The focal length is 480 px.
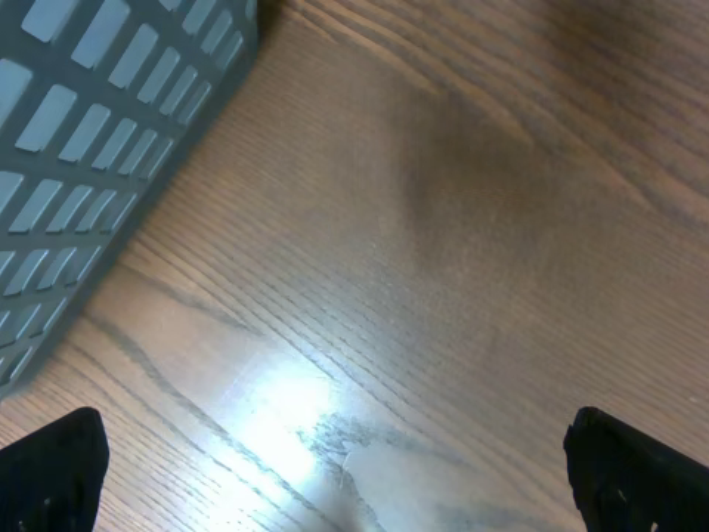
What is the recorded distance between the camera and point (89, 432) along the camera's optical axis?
0.090m

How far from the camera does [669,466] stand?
2.79 inches

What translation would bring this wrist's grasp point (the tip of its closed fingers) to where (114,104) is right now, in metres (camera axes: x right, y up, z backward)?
(-0.093, 0.100, -0.096)

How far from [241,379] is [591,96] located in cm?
27.0

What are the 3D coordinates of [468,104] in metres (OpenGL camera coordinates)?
(0.068, 0.097, -0.290)

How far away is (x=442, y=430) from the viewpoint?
0.290 meters

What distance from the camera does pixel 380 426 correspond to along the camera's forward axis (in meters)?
0.294

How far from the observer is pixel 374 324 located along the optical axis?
29.4cm

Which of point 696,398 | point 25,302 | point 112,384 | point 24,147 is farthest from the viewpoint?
point 112,384

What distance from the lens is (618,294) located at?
281mm

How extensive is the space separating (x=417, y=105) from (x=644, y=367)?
0.201m

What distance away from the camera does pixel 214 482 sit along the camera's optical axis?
0.998 ft

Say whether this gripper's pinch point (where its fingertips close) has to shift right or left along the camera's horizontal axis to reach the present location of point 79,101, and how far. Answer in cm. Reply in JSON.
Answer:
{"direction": "left", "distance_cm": 9.6}

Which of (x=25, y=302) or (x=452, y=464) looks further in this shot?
(x=452, y=464)

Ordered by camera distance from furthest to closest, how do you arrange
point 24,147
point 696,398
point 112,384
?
point 112,384 → point 696,398 → point 24,147

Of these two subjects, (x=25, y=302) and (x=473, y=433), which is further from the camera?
(x=473, y=433)

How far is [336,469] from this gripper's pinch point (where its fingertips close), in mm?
221

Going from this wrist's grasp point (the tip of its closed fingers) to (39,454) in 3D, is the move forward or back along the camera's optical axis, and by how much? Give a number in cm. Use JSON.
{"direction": "back", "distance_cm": 1.9}

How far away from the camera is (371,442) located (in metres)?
0.294

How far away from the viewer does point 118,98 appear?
191 mm

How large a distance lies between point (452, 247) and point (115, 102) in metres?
0.193

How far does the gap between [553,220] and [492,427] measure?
0.127 meters

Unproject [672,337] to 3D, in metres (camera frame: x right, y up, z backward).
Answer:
(0.179, -0.040, -0.277)

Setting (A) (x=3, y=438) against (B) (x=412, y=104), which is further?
(A) (x=3, y=438)

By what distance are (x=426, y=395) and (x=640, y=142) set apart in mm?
191

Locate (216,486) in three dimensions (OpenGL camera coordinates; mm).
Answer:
(-89, -143, -304)

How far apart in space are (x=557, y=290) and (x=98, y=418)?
0.255 meters
